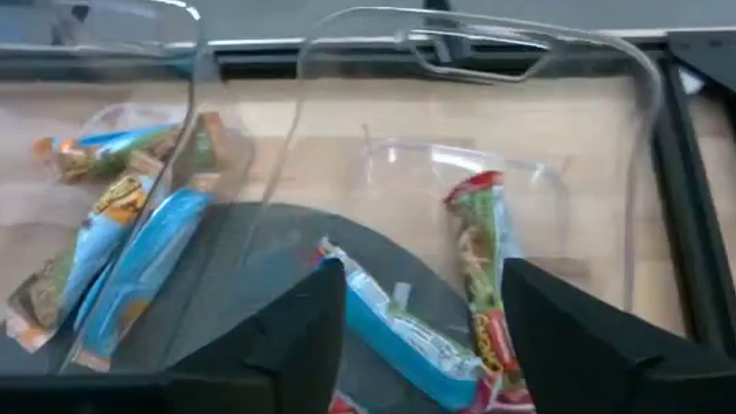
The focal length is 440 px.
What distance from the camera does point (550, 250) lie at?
0.873 feet

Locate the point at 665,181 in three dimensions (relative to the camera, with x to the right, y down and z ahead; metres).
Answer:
(0.188, -0.016, 0.271)

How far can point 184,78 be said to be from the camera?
1.210 feet

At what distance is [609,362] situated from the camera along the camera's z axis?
0.062 metres

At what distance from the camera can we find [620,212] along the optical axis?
10.60 inches

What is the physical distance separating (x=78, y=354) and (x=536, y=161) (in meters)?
0.303

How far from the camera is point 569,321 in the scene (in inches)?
2.86

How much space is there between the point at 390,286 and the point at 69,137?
286 mm

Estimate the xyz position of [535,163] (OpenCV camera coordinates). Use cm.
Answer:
(11.1, -2.9, 29.1)

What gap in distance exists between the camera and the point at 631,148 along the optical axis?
0.935 feet

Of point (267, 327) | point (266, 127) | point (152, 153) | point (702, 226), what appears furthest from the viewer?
point (266, 127)

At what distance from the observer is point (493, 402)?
0.220 meters

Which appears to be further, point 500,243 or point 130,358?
point 130,358

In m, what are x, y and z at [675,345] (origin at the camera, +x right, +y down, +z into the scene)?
(0.044, 0.020, 0.062)

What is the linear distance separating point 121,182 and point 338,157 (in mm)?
144

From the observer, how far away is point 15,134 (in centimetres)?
37.3

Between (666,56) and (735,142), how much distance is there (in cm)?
7.1

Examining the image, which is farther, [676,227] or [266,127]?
[266,127]

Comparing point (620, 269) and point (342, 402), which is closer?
point (342, 402)

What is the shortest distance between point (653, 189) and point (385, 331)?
0.627 feet

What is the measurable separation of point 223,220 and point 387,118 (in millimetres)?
135

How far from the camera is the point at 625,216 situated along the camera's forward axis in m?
0.268

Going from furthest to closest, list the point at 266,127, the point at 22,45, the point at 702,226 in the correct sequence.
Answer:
1. the point at 22,45
2. the point at 266,127
3. the point at 702,226
